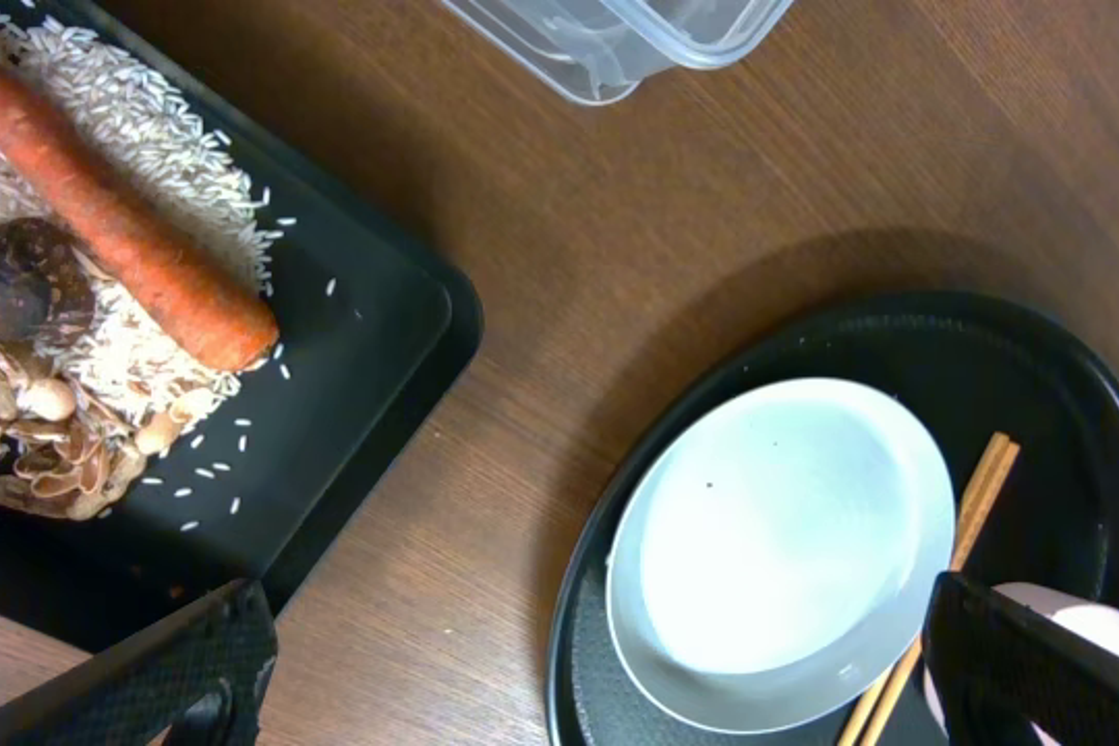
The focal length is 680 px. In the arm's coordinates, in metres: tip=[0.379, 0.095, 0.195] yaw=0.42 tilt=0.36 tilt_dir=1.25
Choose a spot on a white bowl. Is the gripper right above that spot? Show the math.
White bowl: pixel (784, 539)
Spot straight below the gripper: (484, 365)
Gap right in the image: about 0.148 m
Gap up in the image: about -0.096 m
Image right, in the arm's axes = (cos(yaw), sin(yaw)) = (cos(0.42), sin(0.42)) = (0.913, 0.408)
Image up, in the arm's axes = (-sin(yaw), cos(yaw)) = (-0.408, 0.913)
Move = gap right * image right + gap up * image up = 0.148 * (0.913, 0.408) + (-0.096) * (-0.408, 0.913) = (0.174, -0.027) m
New position = tip + move = (0.379, 0.095) + (0.174, -0.027) = (0.553, 0.068) m
Length of the move = sqrt(0.174^2 + (-0.027)^2) = 0.176 m
Lined up (within 0.02 m)? 0.176 >= 0.02, so no
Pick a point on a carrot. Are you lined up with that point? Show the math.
Carrot: pixel (214, 318)
Spot straight below the gripper: (484, 365)
Gap right in the image: about -0.093 m
Gap up in the image: about 0.026 m
Image right, in the arm's axes = (cos(yaw), sin(yaw)) = (cos(0.42), sin(0.42)) = (0.913, 0.408)
Image up, in the arm's axes = (-sin(yaw), cos(yaw)) = (-0.408, 0.913)
Move = gap right * image right + gap up * image up = -0.093 * (0.913, 0.408) + 0.026 * (-0.408, 0.913) = (-0.096, -0.014) m
New position = tip + move = (0.379, 0.095) + (-0.096, -0.014) = (0.283, 0.081) m
Length of the move = sqrt((-0.096)^2 + (-0.014)^2) = 0.097 m
Lined up (within 0.02 m)? 0.097 >= 0.02, so no
